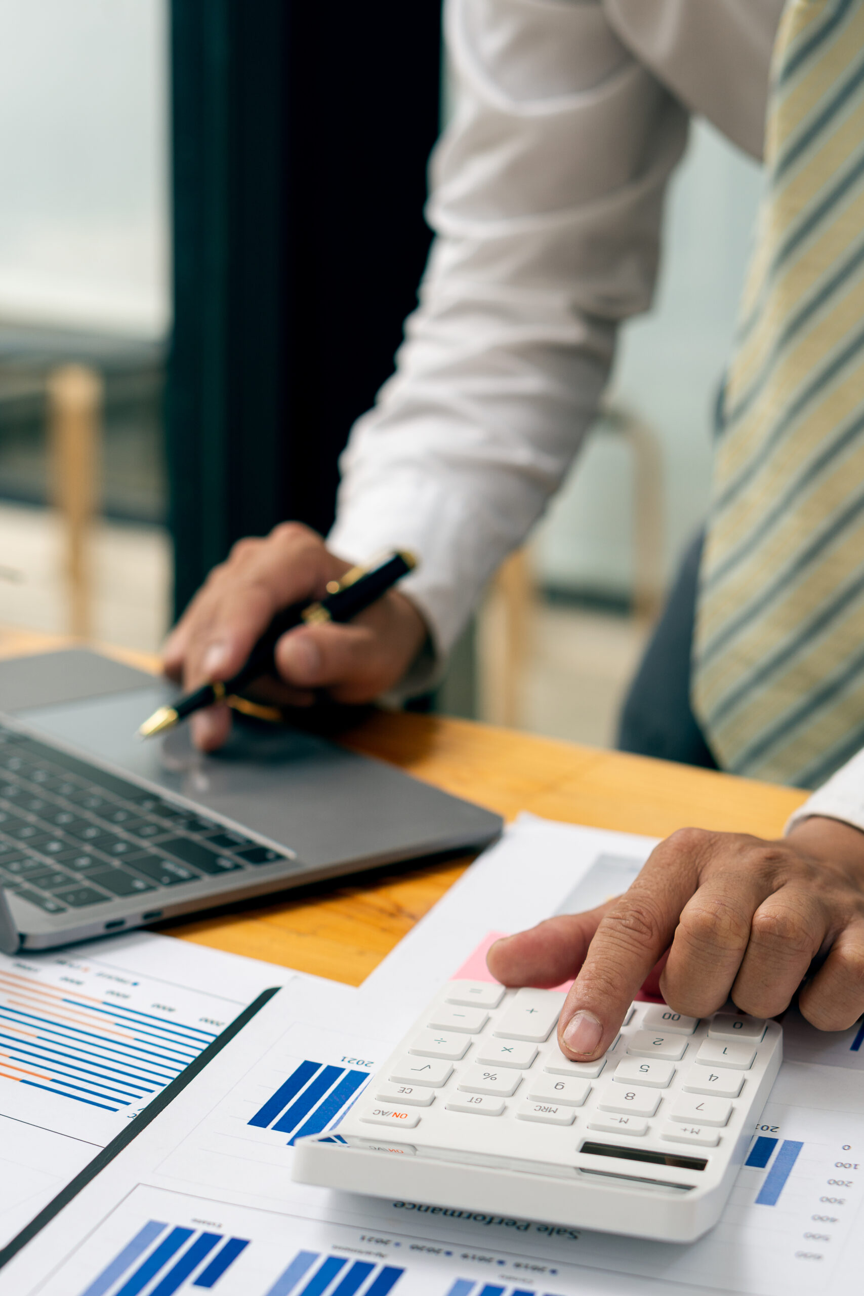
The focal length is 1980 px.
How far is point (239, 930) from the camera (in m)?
0.635
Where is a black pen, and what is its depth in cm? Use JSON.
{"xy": [286, 619], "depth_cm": 84.5}
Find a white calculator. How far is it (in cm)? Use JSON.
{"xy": [557, 1118], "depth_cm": 49.7}
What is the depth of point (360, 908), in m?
0.653
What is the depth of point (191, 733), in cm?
79.5
